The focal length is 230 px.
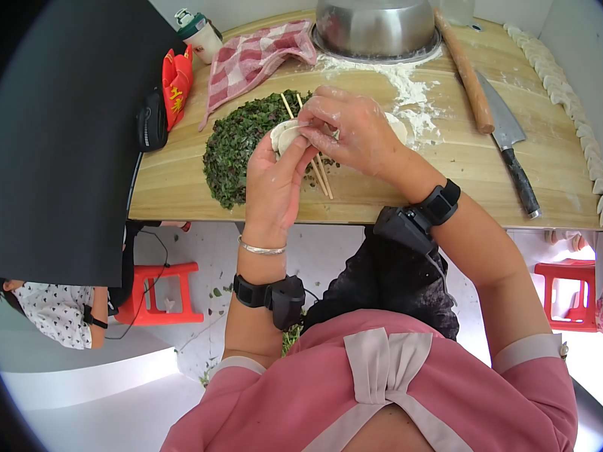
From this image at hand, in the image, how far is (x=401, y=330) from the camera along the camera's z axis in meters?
0.314

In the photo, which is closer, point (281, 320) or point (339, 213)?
point (281, 320)

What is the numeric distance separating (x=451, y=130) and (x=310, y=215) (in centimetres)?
26.1

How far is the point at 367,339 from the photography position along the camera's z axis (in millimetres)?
257

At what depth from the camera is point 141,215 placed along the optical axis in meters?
0.448

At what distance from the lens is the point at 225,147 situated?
339mm

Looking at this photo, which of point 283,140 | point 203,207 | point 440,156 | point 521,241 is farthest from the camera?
point 521,241

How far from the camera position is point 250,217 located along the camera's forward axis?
259 millimetres

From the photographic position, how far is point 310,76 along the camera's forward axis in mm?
376

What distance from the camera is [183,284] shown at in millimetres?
1071

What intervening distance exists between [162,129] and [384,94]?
480mm

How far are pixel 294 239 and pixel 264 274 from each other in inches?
31.73

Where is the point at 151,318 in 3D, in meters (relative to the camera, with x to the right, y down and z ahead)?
(-0.692, 0.411, 0.829)

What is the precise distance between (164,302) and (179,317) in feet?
1.068

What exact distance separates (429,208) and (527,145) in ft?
0.888

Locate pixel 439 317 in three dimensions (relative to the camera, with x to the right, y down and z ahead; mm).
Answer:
(264, 180, 368)

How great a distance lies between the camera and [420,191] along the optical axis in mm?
220

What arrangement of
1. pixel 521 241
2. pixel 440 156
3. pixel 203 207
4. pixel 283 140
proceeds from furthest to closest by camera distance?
pixel 521 241 → pixel 203 207 → pixel 440 156 → pixel 283 140

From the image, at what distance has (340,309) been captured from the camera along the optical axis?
447 millimetres

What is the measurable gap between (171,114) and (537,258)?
153.3 centimetres

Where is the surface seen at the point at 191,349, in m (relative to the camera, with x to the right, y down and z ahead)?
(-0.702, 0.762, 1.181)

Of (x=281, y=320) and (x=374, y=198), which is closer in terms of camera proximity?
(x=281, y=320)
